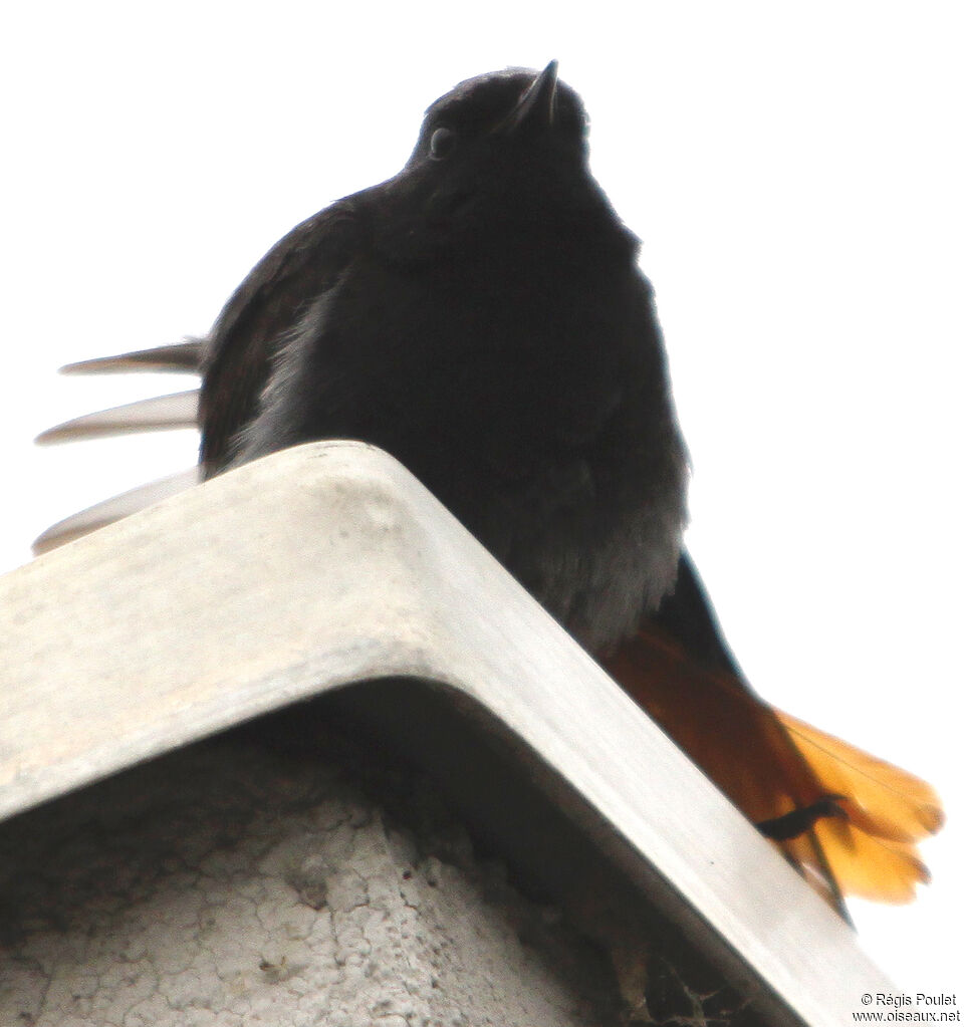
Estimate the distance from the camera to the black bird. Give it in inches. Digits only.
10.3
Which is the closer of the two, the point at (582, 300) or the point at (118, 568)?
point at (118, 568)
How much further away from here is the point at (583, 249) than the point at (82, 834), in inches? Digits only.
4.1
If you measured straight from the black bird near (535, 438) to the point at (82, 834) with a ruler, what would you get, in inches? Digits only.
3.9
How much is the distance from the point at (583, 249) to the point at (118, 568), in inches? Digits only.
4.7
